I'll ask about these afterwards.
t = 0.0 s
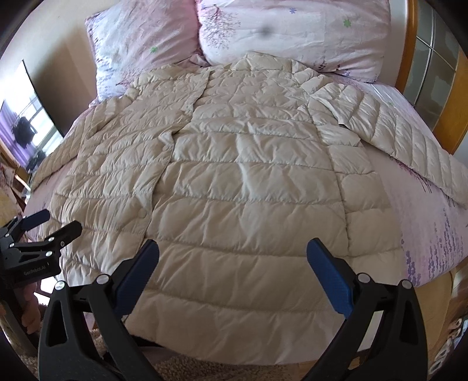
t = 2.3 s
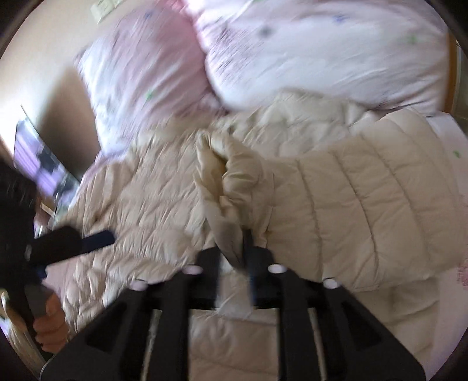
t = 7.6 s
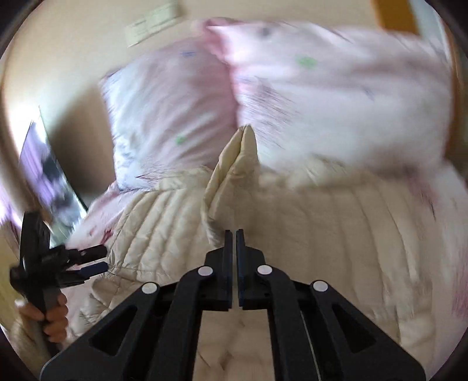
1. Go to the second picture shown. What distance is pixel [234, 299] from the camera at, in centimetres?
roughly 11.8cm
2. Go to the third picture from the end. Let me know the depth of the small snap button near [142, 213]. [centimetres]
roughly 16.3cm
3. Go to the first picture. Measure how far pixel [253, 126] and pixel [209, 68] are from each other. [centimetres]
roughly 30.5cm
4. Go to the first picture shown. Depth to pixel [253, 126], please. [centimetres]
roughly 21.2cm
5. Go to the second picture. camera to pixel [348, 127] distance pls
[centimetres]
roughly 21.1cm
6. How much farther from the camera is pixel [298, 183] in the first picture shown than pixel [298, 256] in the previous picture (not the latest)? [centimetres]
3.3cm
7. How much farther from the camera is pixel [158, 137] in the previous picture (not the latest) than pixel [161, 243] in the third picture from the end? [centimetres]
17.6cm
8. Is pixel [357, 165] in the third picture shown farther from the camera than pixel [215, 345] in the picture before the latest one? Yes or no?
yes
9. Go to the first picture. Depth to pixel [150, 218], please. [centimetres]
roughly 15.8cm
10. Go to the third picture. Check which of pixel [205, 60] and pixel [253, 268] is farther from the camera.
pixel [205, 60]
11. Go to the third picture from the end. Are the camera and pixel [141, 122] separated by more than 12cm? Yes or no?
yes
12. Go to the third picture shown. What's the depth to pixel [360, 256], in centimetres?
roughly 17.0cm
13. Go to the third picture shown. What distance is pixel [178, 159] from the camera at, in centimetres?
roughly 37.8cm
